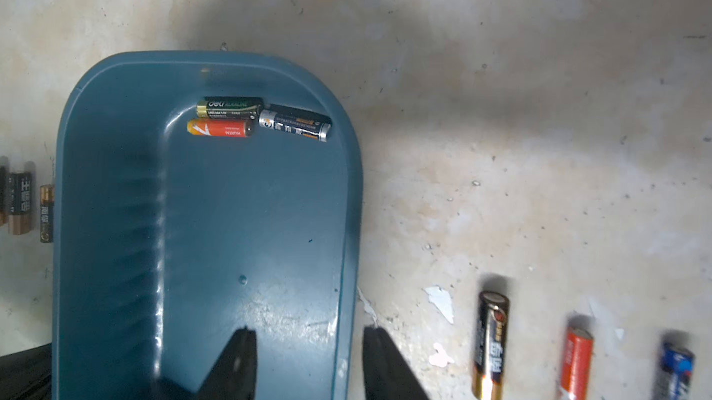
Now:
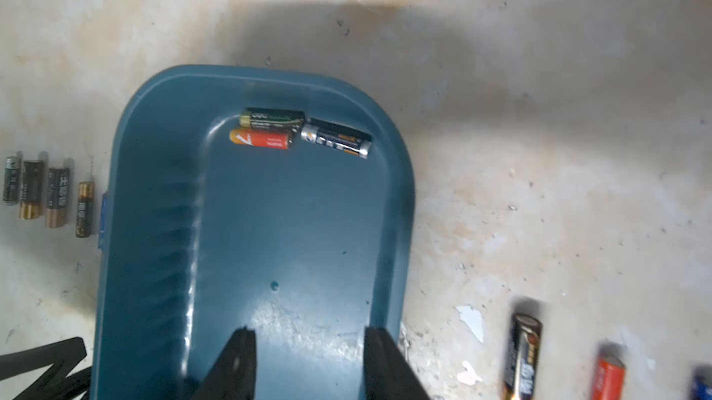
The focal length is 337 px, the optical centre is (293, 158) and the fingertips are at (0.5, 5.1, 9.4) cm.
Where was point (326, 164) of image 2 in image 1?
[285, 150]
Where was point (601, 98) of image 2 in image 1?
[560, 63]
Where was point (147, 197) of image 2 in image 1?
[103, 193]
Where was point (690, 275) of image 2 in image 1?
[655, 241]
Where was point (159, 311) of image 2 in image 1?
[126, 312]
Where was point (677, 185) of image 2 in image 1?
[638, 149]
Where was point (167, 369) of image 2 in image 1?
[138, 370]
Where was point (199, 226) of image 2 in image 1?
[163, 223]
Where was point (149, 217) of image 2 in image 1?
[107, 216]
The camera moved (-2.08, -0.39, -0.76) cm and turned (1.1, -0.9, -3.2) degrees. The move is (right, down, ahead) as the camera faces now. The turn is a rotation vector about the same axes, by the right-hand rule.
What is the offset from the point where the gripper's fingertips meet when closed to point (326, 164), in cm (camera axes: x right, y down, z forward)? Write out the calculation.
In image 1: (285, 150)
Lens distortion: small
With the camera's turn undone = (285, 150) rotated by (-1.1, 0.9, 3.2) degrees = (291, 156)
Disparity in x = 291 - 326 = -35 px
Pixels from centre = 291 - 293 = -2 px
Depth = (focal length * move right - pixels from centre * move ahead) / disparity = (337 * (-2.08) - (-2) * (-0.76)) / (-35) = (-700.96 - 1.52) / (-35) = -702.48 / (-35) = 20.1 cm
Right of the camera = (x - centre x) * depth / focal length = (326 - 293) * 20.1 / 337 = 2.0 cm
Down from the camera = (y - centre y) * depth / focal length = (164 - 158) * 20.1 / 337 = 0.4 cm
Offset = (right, down, depth) - fingertips = (2.0, 0.4, 20.1) - (0.5, 5.1, 9.4) = (1.5, -4.7, 10.7) cm
Would closing now pinch that exact spot? no
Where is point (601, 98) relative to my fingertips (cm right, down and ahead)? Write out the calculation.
In image 1: (560, 63)
Lens distortion: small
With the camera's turn undone = (560, 63) rotated by (-1.1, 0.9, 3.2) degrees = (572, 84)
Disparity in x = 572 - 601 = -29 px
Pixels from centre = 572 - 293 = 279 px
Depth = (focal length * move right - pixels from centre * move ahead) / disparity = (337 * (-2.08) - 279 * (-0.76)) / (-29) = (-700.96 - (-212.04)) / (-29) = -488.92 / (-29) = 16.9 cm
Right of the camera ~ 15.5 cm
Down from the camera ~ -2.8 cm
Offset = (right, down, depth) - fingertips = (15.5, -2.8, 16.9) - (0.5, 5.1, 9.4) = (15.0, -7.9, 7.5) cm
Would closing now pinch that exact spot? no
